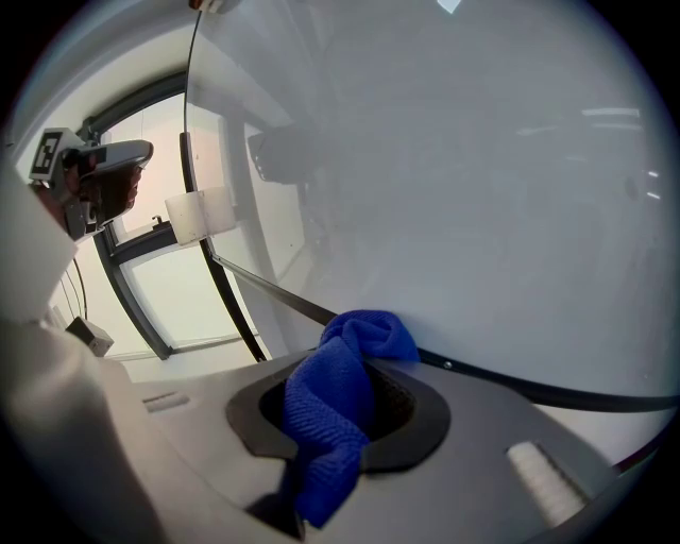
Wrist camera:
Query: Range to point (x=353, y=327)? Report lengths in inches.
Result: 4 inches
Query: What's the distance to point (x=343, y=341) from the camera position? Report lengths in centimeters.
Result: 9 centimeters
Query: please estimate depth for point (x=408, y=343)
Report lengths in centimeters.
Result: 10 centimeters
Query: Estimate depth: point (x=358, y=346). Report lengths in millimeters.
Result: 94 millimeters
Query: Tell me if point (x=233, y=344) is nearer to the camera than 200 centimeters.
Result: yes
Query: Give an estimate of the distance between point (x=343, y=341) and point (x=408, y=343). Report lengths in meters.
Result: 0.04 meters
